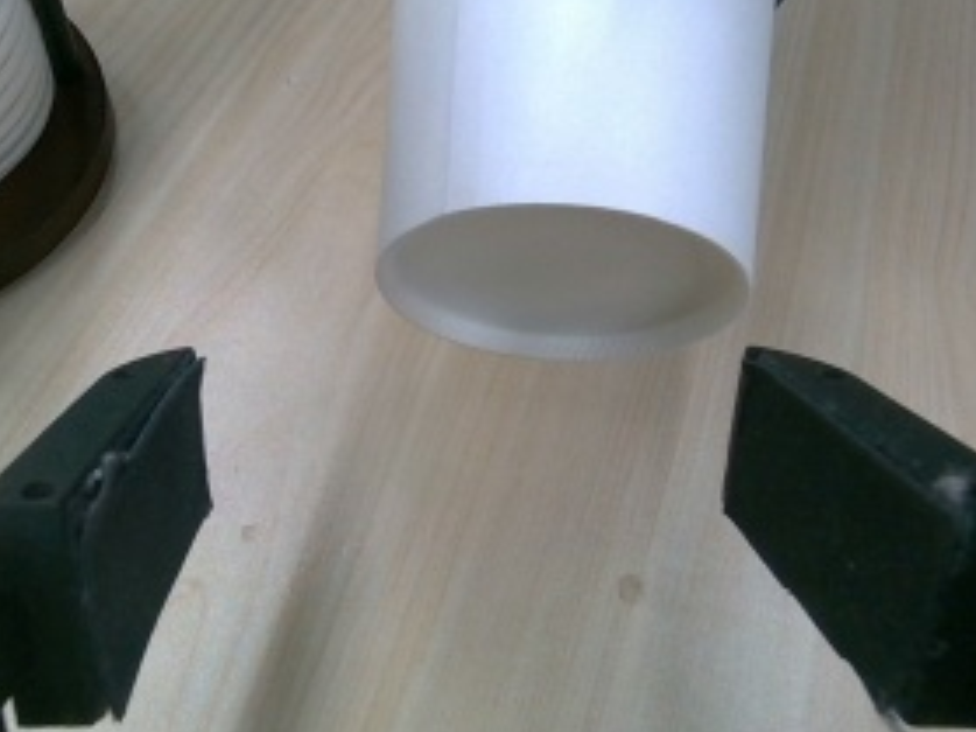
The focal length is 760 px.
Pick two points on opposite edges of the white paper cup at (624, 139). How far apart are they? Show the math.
True size ≈ 4.9 cm
Edges: (392, 124), (762, 149)
Size in the image = √((762 − 392)² + (149 − 124)²) = 371 px
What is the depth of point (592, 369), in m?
0.191
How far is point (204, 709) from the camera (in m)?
0.149
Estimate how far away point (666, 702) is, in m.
0.159
